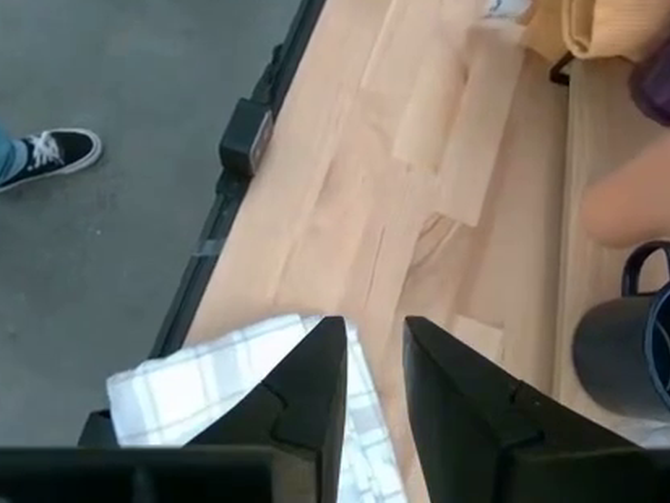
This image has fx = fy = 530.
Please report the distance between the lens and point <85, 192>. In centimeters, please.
From the viewpoint of this photo, point <85, 192> is 125.8 cm away.
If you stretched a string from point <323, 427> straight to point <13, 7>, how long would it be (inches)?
The real-world distance between point <323, 427> and point <13, 7> is approximately 64.5 in.
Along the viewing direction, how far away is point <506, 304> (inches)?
The distance between the lens and point <506, 304> is 17.8 in.
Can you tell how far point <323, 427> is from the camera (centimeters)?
From the lens, point <323, 427> is about 6.5 cm away.
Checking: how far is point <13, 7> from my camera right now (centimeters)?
The camera sees point <13, 7> at a depth of 132.8 cm.
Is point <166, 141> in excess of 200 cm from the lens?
no
